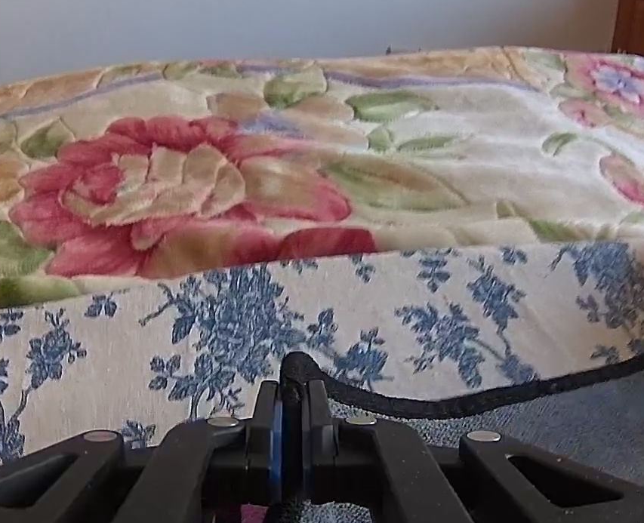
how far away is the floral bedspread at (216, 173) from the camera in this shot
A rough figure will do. 46cm.
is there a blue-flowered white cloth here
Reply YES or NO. YES.
